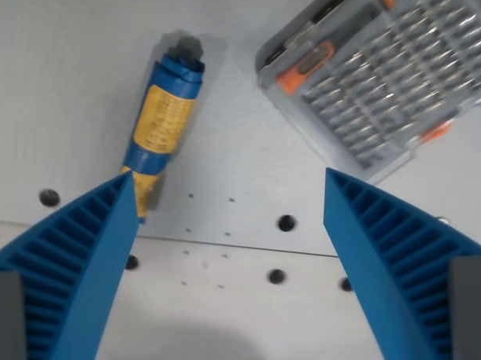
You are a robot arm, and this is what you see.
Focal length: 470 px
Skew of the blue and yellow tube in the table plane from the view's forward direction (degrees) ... 24
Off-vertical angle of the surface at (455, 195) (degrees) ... 90
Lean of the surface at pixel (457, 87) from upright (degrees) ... 85
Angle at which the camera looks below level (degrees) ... 62
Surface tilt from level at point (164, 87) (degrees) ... 26
